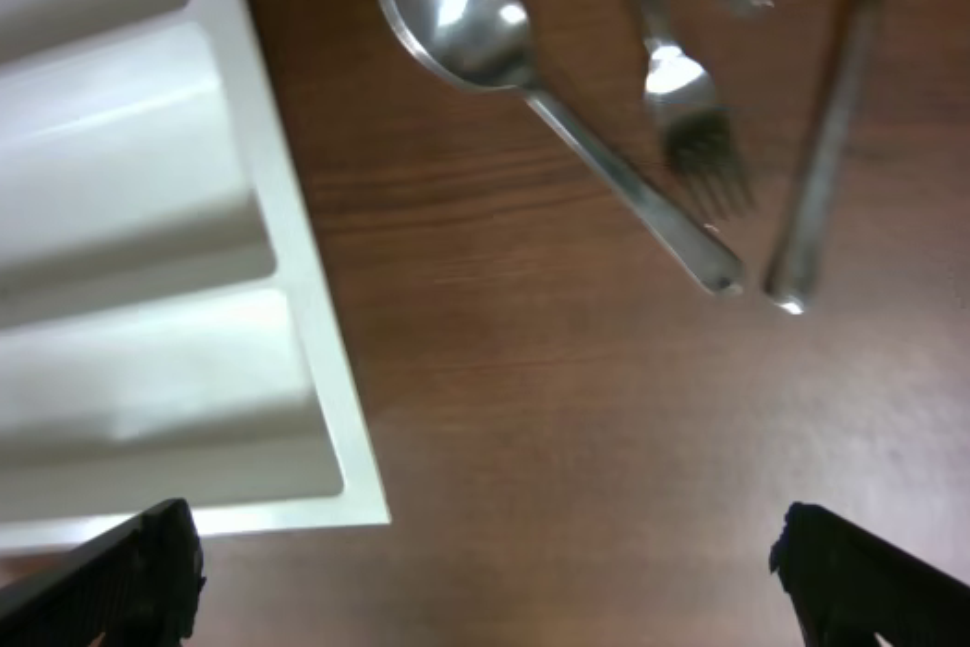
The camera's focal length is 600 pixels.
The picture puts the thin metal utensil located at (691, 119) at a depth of 9.7 inches.
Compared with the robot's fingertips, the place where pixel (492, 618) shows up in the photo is lower.
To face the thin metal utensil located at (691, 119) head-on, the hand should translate 3.3 inches right and 1.6 inches up.
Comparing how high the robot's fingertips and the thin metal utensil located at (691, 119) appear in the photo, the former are lower.
